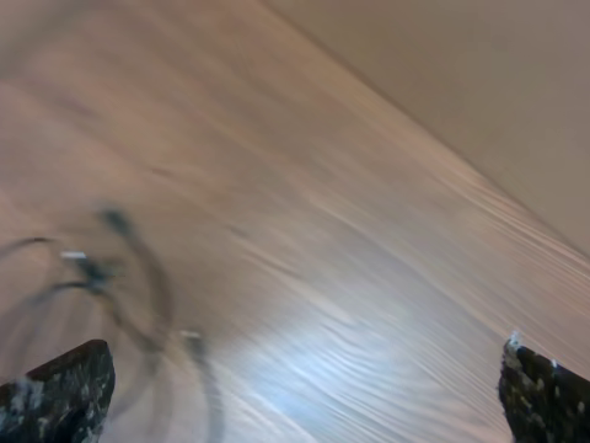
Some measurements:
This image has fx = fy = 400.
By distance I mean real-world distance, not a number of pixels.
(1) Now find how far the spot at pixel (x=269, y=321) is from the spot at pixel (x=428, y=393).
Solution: 19.4cm.
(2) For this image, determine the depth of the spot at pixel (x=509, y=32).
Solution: 35.9cm.
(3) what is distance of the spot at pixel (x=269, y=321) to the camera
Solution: 42.8cm.
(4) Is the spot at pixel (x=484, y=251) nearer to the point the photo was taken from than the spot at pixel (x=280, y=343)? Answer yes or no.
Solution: No.
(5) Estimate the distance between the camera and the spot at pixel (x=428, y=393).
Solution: 43.6cm.
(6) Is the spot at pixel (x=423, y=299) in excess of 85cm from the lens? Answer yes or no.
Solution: No.
